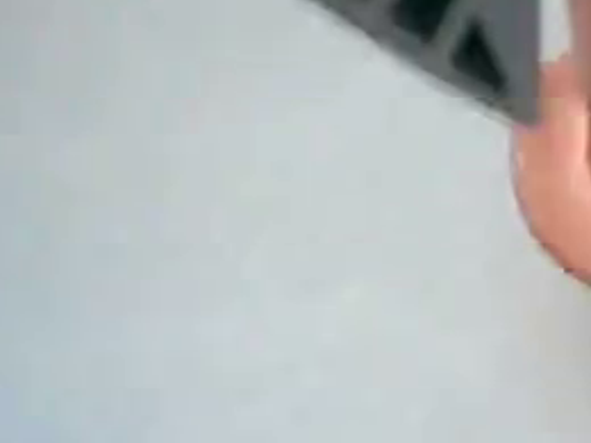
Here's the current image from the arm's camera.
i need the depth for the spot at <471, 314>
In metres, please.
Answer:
0.181 m.
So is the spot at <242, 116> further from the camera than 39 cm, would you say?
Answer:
No.
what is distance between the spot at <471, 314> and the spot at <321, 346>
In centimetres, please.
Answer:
2.8 cm.
